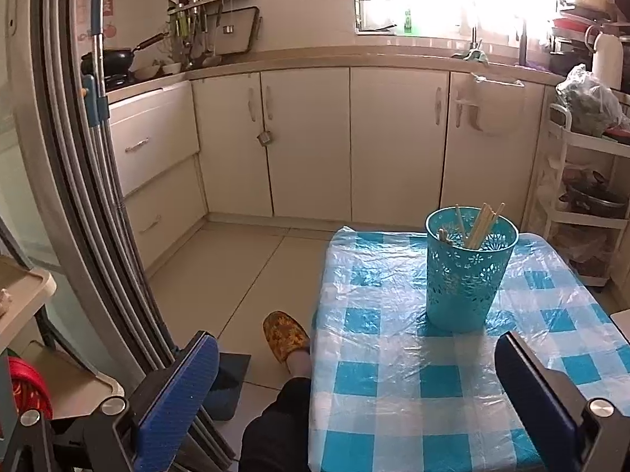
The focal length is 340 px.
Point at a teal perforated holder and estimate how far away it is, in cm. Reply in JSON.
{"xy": [463, 272], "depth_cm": 43.2}
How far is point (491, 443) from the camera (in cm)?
32.7
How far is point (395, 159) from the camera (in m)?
1.32
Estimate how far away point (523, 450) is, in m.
0.31
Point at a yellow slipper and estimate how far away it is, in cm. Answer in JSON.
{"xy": [286, 333], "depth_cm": 93.3}
